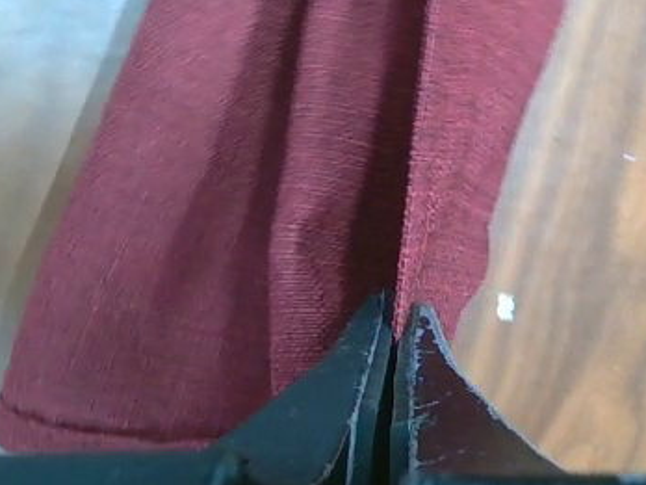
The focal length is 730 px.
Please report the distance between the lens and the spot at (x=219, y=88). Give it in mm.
Roughly 176 millimetres from the viewpoint.
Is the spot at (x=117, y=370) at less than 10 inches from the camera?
Yes
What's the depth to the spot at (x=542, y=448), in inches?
Looks like 9.5 inches.
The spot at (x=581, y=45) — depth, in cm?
The spot at (x=581, y=45) sits about 21.8 centimetres away.
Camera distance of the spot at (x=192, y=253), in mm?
Approximately 180 millimetres.
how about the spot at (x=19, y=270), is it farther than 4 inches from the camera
Yes
